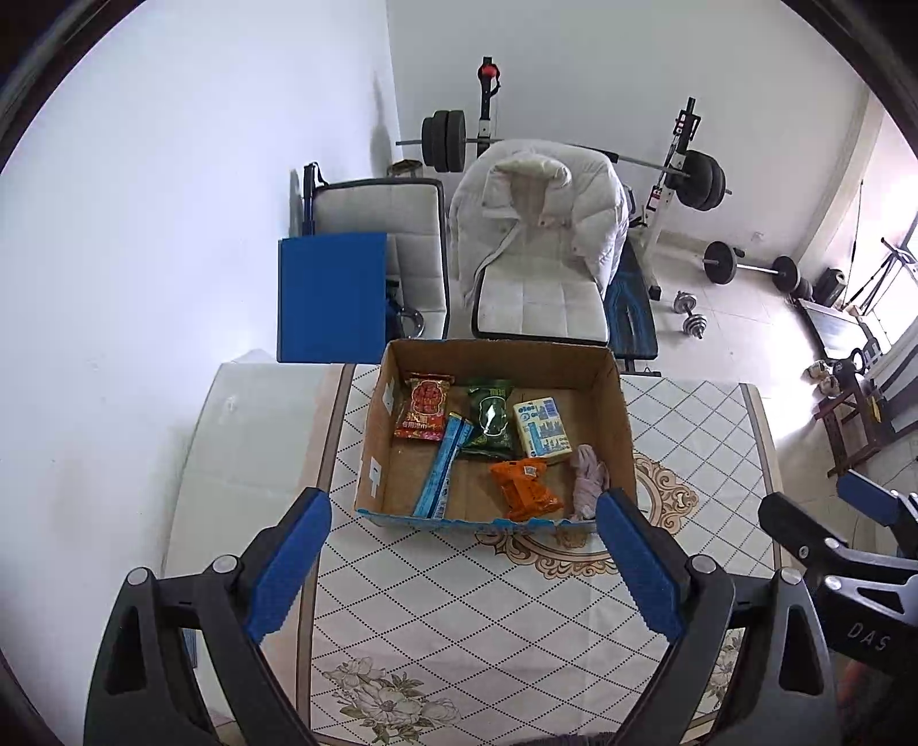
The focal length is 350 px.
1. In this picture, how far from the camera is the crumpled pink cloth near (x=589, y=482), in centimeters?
43.7cm
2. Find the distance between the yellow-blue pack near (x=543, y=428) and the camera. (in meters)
0.477m
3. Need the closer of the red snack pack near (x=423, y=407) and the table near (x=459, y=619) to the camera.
The table
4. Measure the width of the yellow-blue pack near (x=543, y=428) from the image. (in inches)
2.5in
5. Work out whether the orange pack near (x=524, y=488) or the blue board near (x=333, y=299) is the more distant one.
The blue board
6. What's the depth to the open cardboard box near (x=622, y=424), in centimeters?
42.9cm
